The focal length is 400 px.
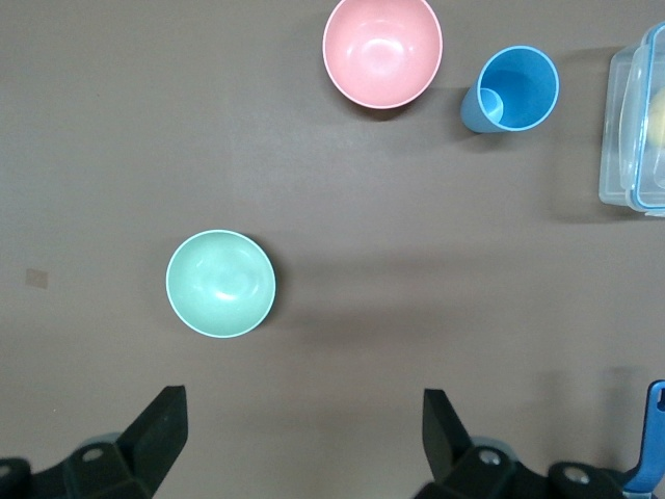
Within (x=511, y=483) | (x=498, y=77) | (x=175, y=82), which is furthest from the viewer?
(x=175, y=82)

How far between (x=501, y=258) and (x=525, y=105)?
19.3 centimetres

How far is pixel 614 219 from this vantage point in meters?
0.528

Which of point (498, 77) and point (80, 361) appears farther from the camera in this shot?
point (80, 361)

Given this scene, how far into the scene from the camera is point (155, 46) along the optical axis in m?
0.505

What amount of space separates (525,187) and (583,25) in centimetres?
20.8

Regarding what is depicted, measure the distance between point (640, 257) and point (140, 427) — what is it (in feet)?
2.056

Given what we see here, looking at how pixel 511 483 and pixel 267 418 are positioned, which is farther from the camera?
pixel 267 418

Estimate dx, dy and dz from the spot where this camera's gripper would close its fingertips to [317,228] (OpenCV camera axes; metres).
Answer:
(-0.013, -0.090, 0.371)

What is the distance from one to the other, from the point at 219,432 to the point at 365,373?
22.8 cm

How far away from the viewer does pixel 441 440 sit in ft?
0.399

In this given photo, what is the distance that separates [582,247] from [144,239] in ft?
1.927

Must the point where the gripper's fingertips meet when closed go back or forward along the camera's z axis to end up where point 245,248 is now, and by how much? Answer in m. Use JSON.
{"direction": "forward", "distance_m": 0.367}

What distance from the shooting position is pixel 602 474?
0.096 meters

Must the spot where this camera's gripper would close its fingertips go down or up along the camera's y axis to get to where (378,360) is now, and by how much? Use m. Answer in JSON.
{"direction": "down", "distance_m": 0.092}

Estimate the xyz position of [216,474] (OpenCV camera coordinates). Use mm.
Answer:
(-174, 329, 587)

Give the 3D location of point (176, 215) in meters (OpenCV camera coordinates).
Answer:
(-0.212, -0.047, 0.536)

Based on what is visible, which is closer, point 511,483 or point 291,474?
point 511,483

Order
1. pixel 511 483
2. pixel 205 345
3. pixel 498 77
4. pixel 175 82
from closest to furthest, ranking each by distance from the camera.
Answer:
pixel 511 483, pixel 498 77, pixel 175 82, pixel 205 345

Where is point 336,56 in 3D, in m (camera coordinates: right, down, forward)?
(0.001, -0.230, 0.474)

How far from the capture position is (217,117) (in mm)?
516

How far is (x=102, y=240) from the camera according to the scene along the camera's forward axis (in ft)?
1.774

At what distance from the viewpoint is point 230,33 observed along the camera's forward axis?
1.646ft

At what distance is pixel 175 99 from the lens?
1.684 ft

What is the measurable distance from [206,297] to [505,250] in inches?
16.03

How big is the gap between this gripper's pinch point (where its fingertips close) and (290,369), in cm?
41.7

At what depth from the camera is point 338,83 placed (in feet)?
1.525
